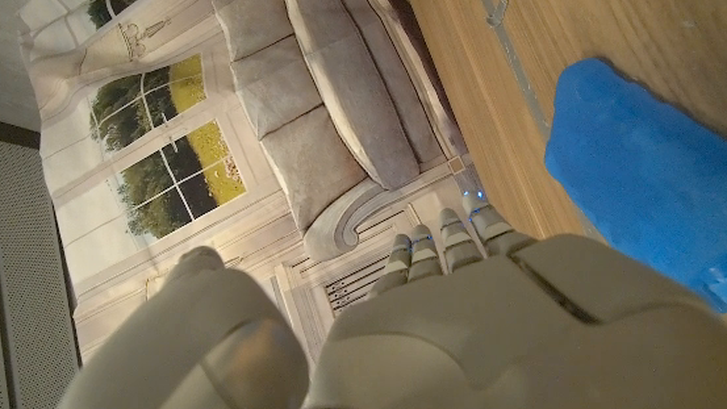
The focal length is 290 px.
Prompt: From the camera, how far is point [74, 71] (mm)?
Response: Estimated at 696 millimeters.

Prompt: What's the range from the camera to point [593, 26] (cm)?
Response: 17.0 centimeters from the camera.

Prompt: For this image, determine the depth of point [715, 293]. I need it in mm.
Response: The depth is 129 millimeters.

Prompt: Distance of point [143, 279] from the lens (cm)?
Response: I'd estimate 62.2 centimeters.

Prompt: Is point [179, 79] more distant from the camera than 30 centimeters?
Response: yep

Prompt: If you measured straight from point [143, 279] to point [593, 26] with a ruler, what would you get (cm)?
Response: Estimated: 78.0 centimeters.

